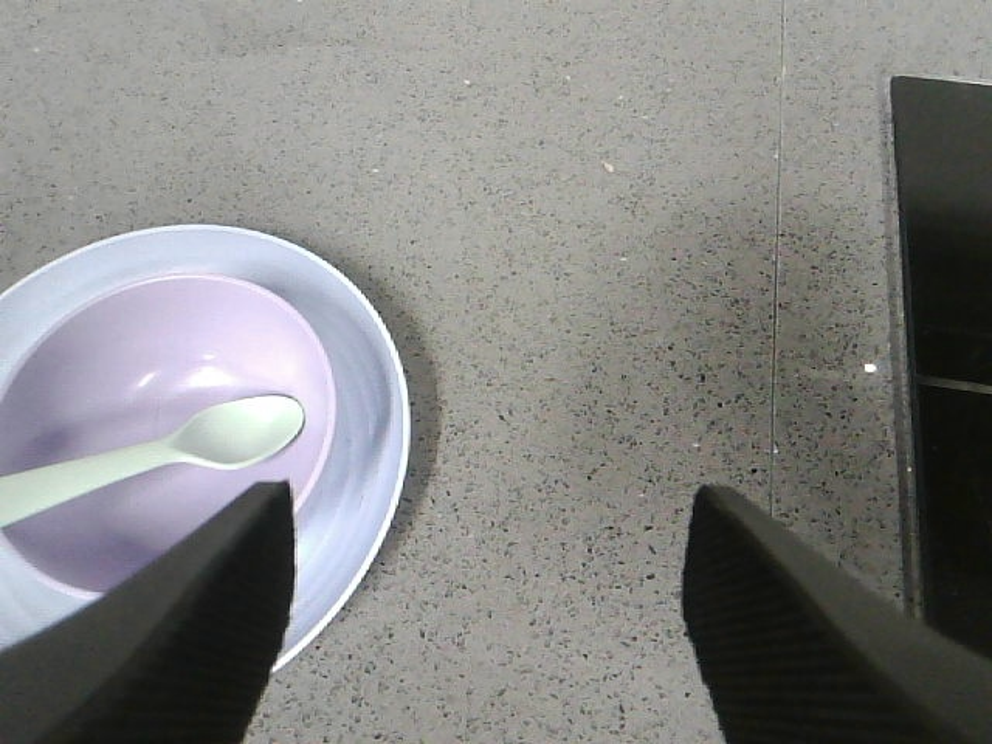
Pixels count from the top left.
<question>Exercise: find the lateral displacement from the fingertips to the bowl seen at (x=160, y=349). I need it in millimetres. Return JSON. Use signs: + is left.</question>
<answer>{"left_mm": 148}</answer>
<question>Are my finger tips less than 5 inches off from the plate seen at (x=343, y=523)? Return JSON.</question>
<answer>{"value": false}</answer>
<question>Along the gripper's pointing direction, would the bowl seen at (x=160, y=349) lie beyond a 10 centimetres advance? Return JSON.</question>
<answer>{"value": true}</answer>
